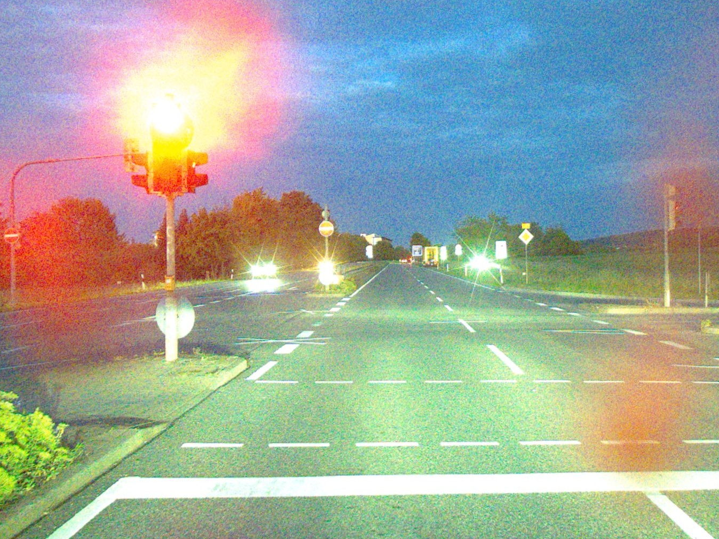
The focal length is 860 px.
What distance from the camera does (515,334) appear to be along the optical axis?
59.8 ft

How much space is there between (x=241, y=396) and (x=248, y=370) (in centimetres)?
214

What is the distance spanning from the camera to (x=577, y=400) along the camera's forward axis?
9453 millimetres

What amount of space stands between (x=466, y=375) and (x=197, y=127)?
4.87 meters

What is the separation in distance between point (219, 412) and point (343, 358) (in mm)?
4980

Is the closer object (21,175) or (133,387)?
(133,387)

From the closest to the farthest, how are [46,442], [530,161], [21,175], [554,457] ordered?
1. [46,442]
2. [554,457]
3. [21,175]
4. [530,161]

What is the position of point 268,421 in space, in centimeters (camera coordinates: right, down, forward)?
(-87, 139, 839)

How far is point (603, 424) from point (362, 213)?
95.1 ft

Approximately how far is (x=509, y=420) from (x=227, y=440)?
8.82ft

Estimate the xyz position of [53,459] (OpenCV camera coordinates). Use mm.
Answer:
(-2014, 1196, 5851)

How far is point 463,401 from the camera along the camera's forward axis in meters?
9.43

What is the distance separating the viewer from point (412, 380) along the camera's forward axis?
11078 mm

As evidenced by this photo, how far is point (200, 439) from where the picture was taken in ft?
24.5

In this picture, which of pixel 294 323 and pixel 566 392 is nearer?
pixel 566 392

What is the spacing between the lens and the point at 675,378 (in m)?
11.3

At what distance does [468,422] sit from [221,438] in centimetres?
229

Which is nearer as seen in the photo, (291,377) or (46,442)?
(46,442)

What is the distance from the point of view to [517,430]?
305 inches

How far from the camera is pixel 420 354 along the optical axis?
14.2 m

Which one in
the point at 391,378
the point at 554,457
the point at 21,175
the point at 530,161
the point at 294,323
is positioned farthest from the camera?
the point at 530,161

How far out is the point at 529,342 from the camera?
16380 mm

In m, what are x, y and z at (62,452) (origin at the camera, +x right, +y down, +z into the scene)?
(-2.02, 1.19, 6.04)
